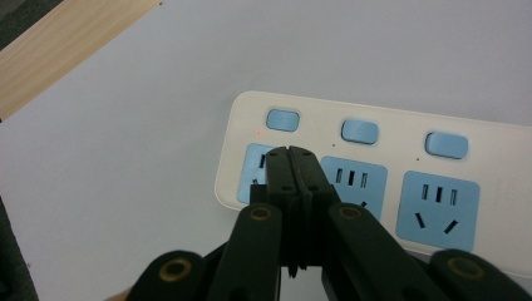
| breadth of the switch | 12 mm |
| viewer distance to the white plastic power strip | 139 mm |
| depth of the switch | 155 mm |
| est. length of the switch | 19 mm |
